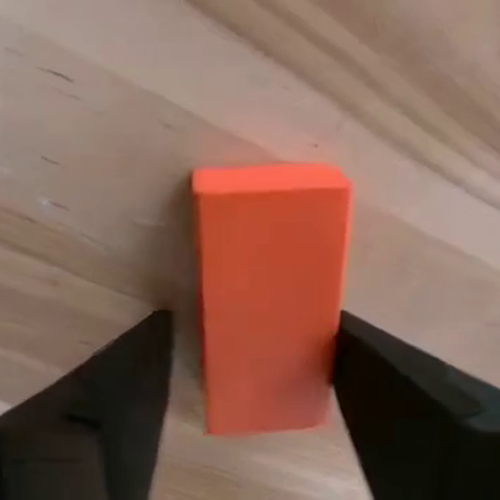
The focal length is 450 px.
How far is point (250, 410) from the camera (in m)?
0.102
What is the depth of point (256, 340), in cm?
9.4
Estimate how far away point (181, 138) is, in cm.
8.9
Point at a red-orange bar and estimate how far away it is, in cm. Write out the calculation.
Pixel: (270, 292)
Endpoints: (199, 302), (343, 295)
Apparent size = √((343 - 199)² + (302 - 295)²) = 144 px
True size ≈ 2.9 cm
Depth = focal length × true size / apparent size = 450 × 2.9 / 144 = 9.1 cm
